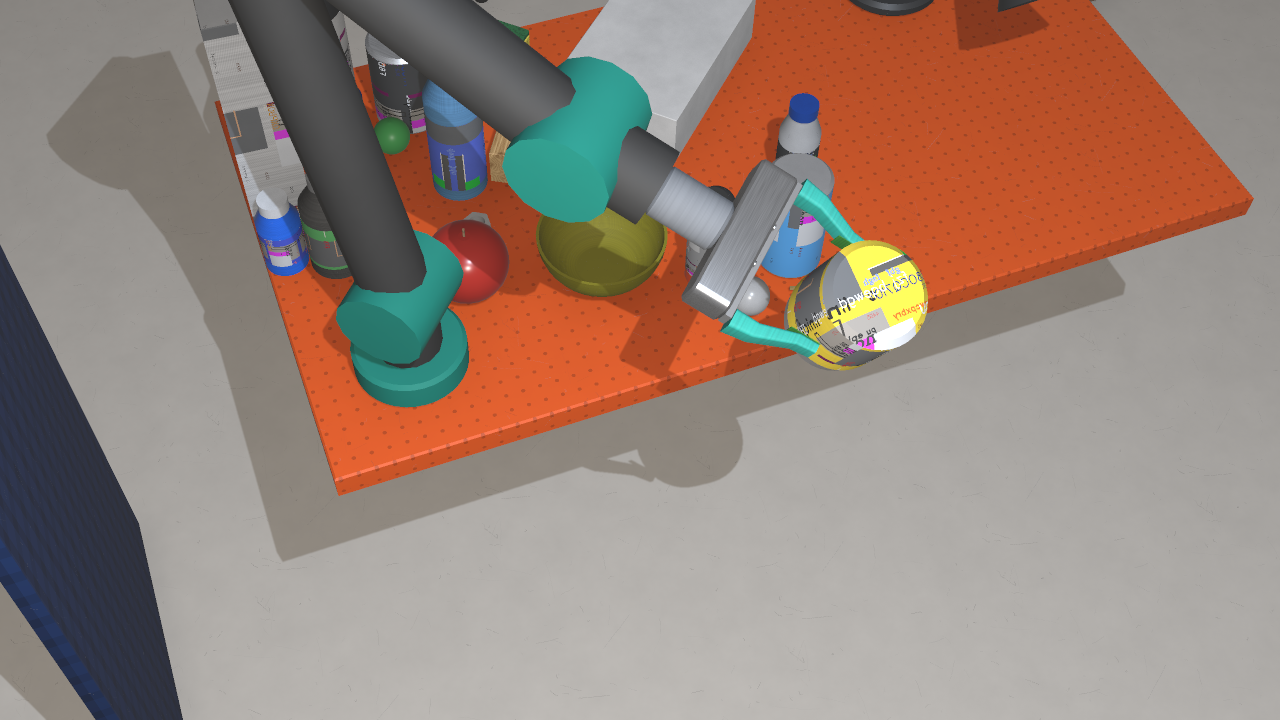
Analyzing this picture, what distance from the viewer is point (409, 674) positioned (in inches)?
83.54

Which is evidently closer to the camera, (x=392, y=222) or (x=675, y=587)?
(x=392, y=222)

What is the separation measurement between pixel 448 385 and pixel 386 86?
0.360 metres

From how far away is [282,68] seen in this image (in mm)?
1140

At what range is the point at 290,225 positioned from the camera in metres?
1.479

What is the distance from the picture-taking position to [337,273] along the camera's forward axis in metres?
1.520

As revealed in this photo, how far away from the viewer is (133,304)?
2495 millimetres

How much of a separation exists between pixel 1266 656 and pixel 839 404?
2.374 feet

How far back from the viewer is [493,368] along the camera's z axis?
1466mm

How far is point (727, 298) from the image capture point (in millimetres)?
1121

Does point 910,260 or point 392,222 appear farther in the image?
point 392,222

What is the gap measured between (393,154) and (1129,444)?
4.355 feet

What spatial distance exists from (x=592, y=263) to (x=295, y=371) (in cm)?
102.3

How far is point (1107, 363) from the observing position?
2468 millimetres

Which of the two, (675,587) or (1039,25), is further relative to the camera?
(675,587)

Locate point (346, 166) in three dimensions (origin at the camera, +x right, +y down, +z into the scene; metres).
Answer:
(-0.238, -0.157, 1.220)

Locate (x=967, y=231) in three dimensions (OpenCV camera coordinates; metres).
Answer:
(0.344, -0.135, 1.583)
